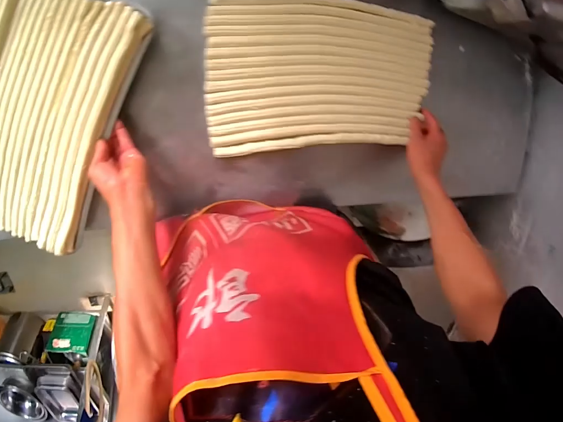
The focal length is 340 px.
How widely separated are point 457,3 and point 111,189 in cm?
64.6

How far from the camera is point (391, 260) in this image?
93.4 centimetres

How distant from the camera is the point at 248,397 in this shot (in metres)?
0.217

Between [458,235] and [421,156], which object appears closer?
[458,235]

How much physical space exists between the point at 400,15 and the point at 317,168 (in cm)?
33.2

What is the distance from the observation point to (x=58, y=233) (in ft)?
1.589

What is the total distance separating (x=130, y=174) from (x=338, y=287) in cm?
30.6

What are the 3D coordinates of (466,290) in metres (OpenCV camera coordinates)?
(0.253, 0.108, 0.403)

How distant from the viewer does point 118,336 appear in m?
0.355

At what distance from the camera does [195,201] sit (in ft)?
1.990

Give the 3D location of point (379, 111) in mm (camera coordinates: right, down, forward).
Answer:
(178, -184, 584)

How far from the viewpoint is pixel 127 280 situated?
37.7 centimetres

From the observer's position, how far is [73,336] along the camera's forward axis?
3.894 feet

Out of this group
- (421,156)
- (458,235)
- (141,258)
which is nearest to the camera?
(141,258)

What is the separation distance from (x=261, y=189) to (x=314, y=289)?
13.73 inches

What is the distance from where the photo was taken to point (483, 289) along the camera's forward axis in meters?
0.389

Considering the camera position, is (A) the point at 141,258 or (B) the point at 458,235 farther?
(B) the point at 458,235

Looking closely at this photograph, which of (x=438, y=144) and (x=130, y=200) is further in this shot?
(x=438, y=144)

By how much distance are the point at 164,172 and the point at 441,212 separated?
47.5 cm

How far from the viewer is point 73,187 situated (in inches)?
18.20

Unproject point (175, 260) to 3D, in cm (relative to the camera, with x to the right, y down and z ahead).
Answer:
(-15.7, 7.2, 47.8)

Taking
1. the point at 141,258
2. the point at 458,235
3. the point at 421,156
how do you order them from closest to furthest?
the point at 141,258 < the point at 458,235 < the point at 421,156

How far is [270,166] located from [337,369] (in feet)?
1.446
